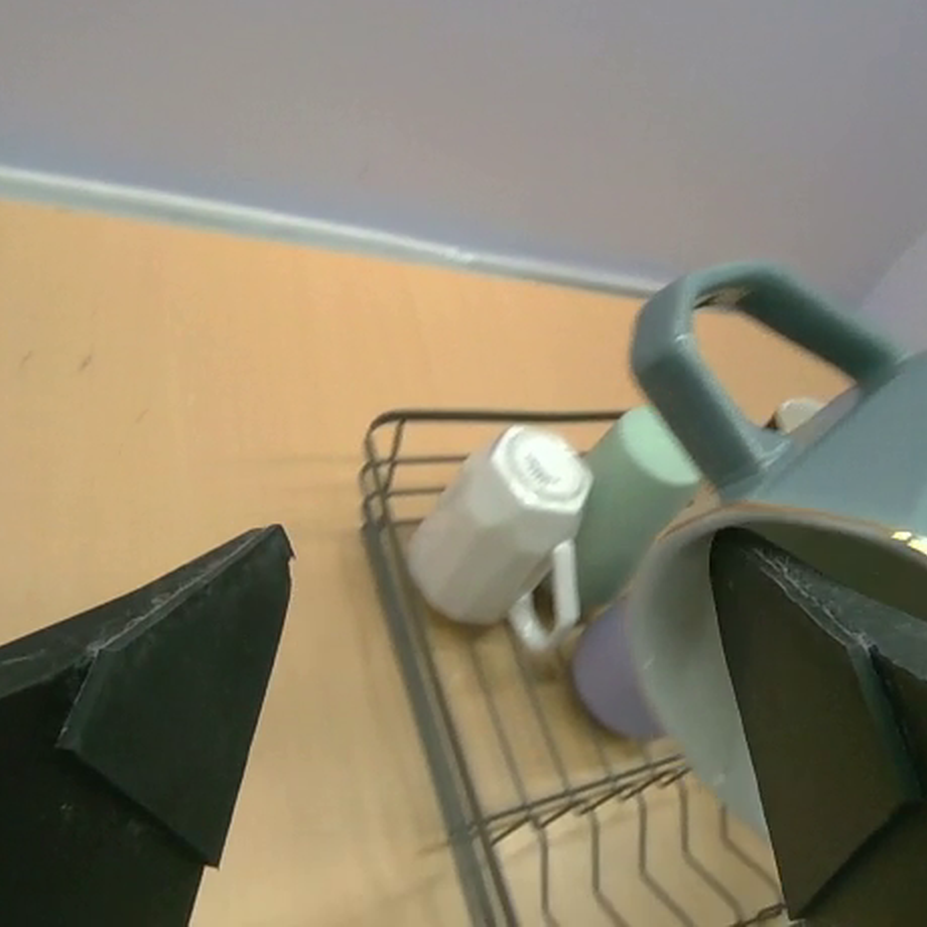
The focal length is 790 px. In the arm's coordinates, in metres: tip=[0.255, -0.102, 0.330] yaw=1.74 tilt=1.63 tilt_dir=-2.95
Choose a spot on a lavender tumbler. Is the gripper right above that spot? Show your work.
Lavender tumbler: pixel (609, 676)
Where the gripper would land: (244, 918)
Offset right in the image ~ 0.171 m
Offset up in the image ~ 0.130 m
Image right, in the arm's axes = (cos(yaw), sin(yaw)) = (cos(1.74), sin(1.74)) = (-0.168, 0.986)
Image up, in the arm's axes = (-sin(yaw), cos(yaw)) = (-0.986, -0.168)
Move = offset right * image right + offset up * image up = 0.171 * (-0.168, 0.986) + 0.130 * (-0.986, -0.168) = (-0.157, 0.147) m
New position = tip + move = (0.255, -0.102) + (-0.157, 0.147) = (0.098, 0.045) m
Distance to move = sqrt((-0.157)**2 + 0.147**2) = 0.215 m
Lined up (within 0.02 m)? 0.215 >= 0.02, so no
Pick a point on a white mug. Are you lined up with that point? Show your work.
White mug: pixel (494, 524)
Where the gripper would land: (244, 918)
Offset right in the image ~ 0.075 m
Offset up in the image ~ 0.172 m
Image right, in the arm's axes = (cos(yaw), sin(yaw)) = (cos(1.74), sin(1.74)) = (-0.168, 0.986)
Image up, in the arm's axes = (-sin(yaw), cos(yaw)) = (-0.986, -0.168)
Move = offset right * image right + offset up * image up = 0.075 * (-0.168, 0.986) + 0.172 * (-0.986, -0.168) = (-0.182, 0.045) m
New position = tip + move = (0.255, -0.102) + (-0.182, 0.045) = (0.073, -0.057) m
Distance to move = sqrt((-0.182)**2 + 0.045**2) = 0.187 m
Lined up (within 0.02 m)? 0.187 >= 0.02, so no
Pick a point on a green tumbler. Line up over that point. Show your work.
Green tumbler: pixel (635, 494)
Where the gripper would land: (244, 918)
Offset right in the image ~ 0.155 m
Offset up in the image ~ 0.204 m
Image right, in the arm's axes = (cos(yaw), sin(yaw)) = (cos(1.74), sin(1.74)) = (-0.168, 0.986)
Image up, in the arm's axes = (-sin(yaw), cos(yaw)) = (-0.986, -0.168)
Move = offset right * image right + offset up * image up = 0.155 * (-0.168, 0.986) + 0.204 * (-0.986, -0.168) = (-0.227, 0.119) m
New position = tip + move = (0.255, -0.102) + (-0.227, 0.119) = (0.028, 0.017) m
Distance to move = sqrt((-0.227)**2 + 0.119**2) = 0.256 m
Lined up to begin with (within 0.02 m)? 0.256 >= 0.02, so no
